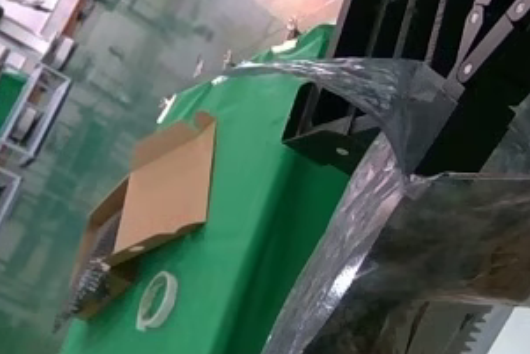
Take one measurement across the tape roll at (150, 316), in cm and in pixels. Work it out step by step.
Physical size ≈ 9.4 cm
Opposite edges: (143, 330), (170, 275)
Size in pixels = √((170 − 143)² + (330 − 275)²) = 61 px
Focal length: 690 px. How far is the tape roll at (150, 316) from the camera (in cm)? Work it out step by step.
Distance = focal length × physical size / size in pixels = 690 × 9.4 / 61 = 106.3 cm
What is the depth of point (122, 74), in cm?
558.8
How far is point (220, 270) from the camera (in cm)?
95.6
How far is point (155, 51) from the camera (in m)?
5.113
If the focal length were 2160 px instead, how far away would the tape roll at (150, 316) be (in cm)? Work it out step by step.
Distance = focal length × physical size / size in pixels = 2160 × 9.4 / 61 = 332.9 cm
